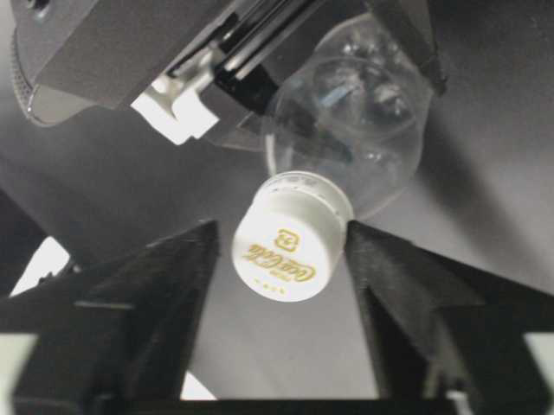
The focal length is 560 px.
Prompt: Under 0.6 m from the camera, pixel <534, 249>? Write 1 for yes and 0 for no.
Response: 1

Prompt: Which is farther from the spot the photo was taken from, pixel <315, 15> or pixel <68, 387>?
Response: Pixel <315, 15>

Prompt: How far away does the white bottle cap sit from the point where this was shot in m?
Response: ~0.152 m

